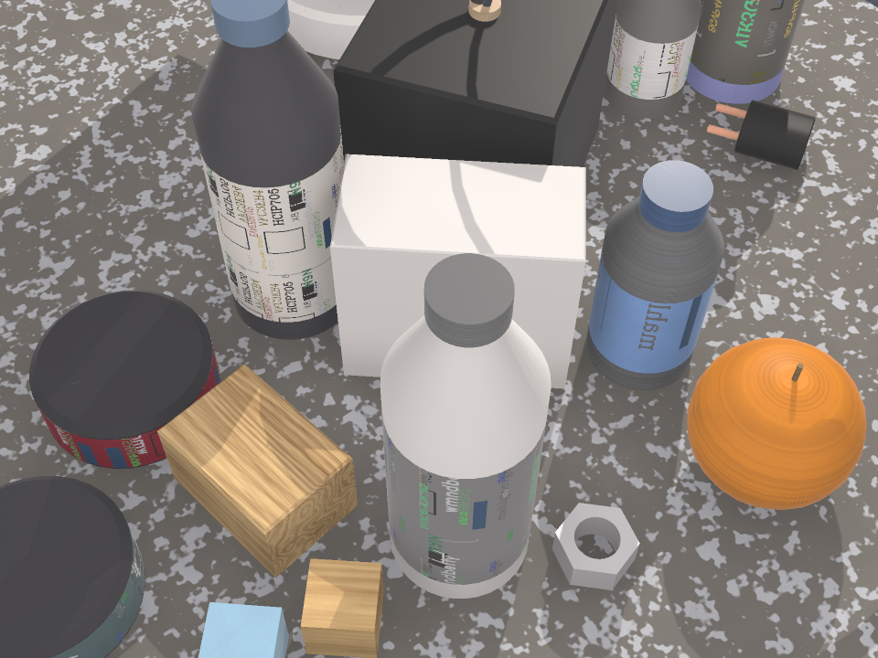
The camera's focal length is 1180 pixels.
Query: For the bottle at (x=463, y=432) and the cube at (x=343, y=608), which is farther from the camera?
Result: the cube
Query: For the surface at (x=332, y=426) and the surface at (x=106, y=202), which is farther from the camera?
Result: the surface at (x=106, y=202)
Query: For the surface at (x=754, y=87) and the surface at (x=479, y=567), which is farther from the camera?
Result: the surface at (x=754, y=87)
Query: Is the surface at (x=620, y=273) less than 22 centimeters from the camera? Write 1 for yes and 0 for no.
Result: 0
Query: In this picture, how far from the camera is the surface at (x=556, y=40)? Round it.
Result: 56 centimeters
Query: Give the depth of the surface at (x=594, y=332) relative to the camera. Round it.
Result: 57 centimeters
